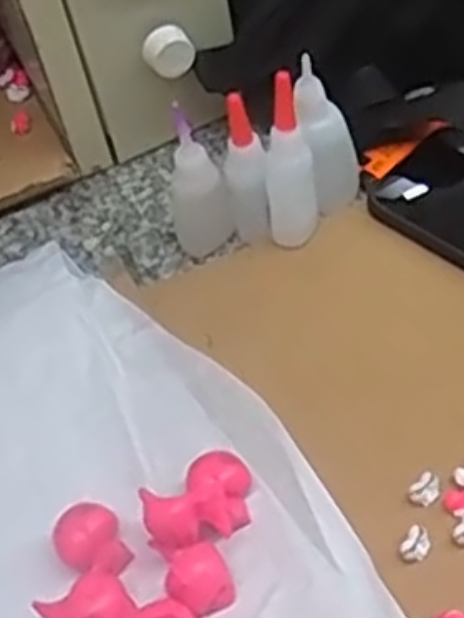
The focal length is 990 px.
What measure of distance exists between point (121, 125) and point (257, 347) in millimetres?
173

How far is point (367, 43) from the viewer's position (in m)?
0.554

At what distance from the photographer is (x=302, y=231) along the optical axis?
511 millimetres

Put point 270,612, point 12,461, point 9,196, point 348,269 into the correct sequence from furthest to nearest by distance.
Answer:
point 9,196 > point 348,269 > point 12,461 > point 270,612

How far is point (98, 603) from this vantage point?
0.386 m

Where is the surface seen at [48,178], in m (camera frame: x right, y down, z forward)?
(-0.102, -0.074, 0.559)

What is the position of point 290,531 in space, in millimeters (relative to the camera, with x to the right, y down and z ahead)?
(24, 90, 409)

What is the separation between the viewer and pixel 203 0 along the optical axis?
52.8 cm

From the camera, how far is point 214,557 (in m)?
0.392

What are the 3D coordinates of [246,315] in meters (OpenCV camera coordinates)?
(0.007, 0.003, 0.483)

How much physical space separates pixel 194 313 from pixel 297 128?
105mm

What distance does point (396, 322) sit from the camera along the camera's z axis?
0.475 m

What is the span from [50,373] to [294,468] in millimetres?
123

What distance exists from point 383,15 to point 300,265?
0.522 feet

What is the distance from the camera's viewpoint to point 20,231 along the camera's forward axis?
0.560m

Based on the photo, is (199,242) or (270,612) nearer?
(270,612)

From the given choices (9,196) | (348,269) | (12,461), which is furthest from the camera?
(9,196)

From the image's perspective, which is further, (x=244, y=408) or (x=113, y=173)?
(x=113, y=173)

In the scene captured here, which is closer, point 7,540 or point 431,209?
point 7,540

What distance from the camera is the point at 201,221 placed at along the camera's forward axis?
0.517 m

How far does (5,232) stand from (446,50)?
0.892 ft

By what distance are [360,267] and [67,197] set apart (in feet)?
0.592

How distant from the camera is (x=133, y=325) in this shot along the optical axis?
0.482 metres
